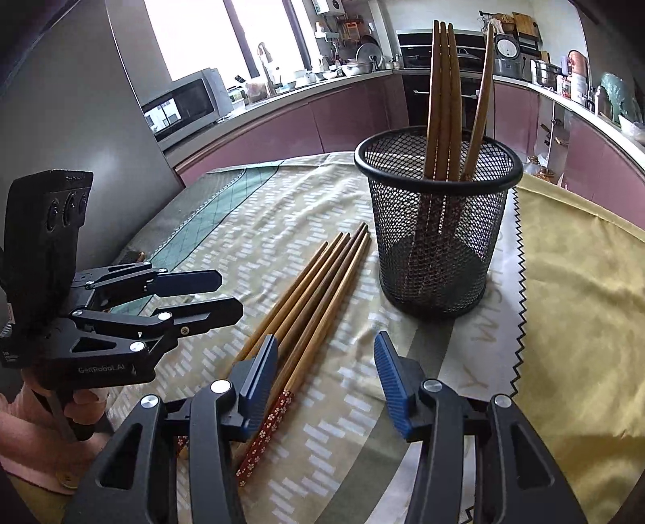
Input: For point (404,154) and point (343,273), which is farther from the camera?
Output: point (343,273)
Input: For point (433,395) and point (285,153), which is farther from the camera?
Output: point (285,153)
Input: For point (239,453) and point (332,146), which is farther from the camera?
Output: point (332,146)
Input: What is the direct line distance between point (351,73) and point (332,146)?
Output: 0.763 metres
